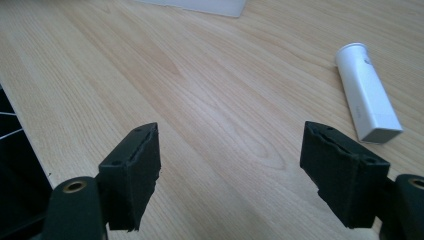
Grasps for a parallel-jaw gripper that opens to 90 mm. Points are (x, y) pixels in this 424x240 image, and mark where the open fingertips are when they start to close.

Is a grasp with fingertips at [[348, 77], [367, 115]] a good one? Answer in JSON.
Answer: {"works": false, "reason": "too_narrow"}

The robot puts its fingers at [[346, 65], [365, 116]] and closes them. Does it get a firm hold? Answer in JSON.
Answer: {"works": false, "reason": "too_narrow"}

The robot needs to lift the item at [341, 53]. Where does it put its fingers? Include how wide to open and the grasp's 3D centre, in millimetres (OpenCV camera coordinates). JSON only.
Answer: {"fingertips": [[322, 94], [396, 102]], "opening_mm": 59, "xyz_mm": [121, -18, 177]}

